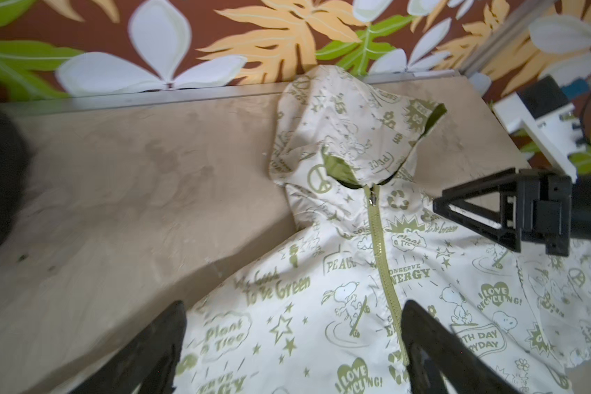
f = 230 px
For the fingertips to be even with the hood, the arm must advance 32 centimetres.
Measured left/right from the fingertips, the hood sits 9 centimetres to the right.
